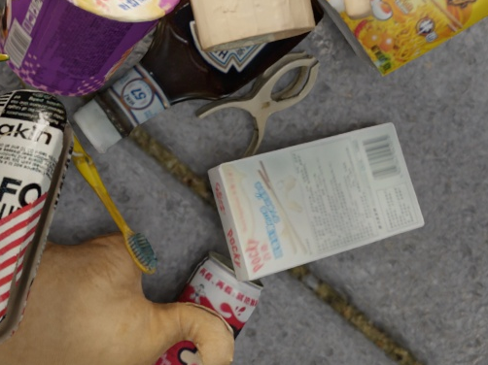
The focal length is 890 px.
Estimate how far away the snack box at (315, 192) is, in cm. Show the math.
Opposite edges: (223, 227), (408, 170)
True span ≈ 14.6 cm
Span in pixels = √((408 - 223)² + (227 - 170)²) = 194 px
Distance from the camera = focal length × true span / span in pixels = 890 × 14.6 / 194 = 67.0 cm
